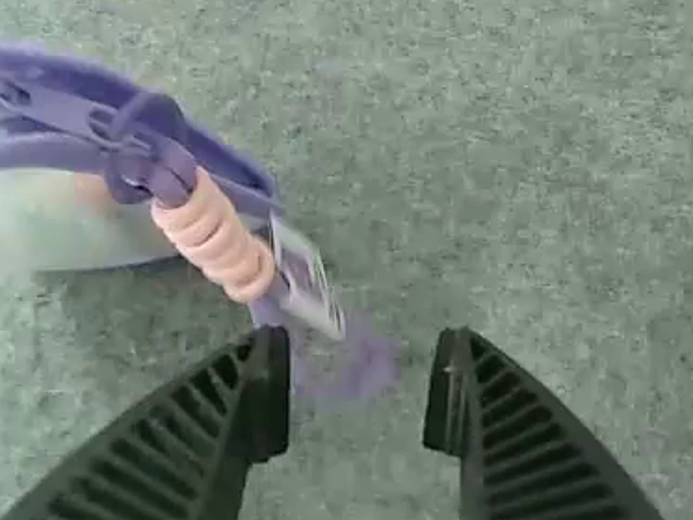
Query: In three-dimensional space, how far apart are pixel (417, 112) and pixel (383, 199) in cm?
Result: 4.3 centimeters
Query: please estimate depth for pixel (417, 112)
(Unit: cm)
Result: 35.7 centimeters
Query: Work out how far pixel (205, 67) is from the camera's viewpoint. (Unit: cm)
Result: 38.2 centimeters
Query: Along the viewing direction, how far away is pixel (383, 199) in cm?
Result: 34.5 centimeters
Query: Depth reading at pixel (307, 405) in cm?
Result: 31.9 centimeters
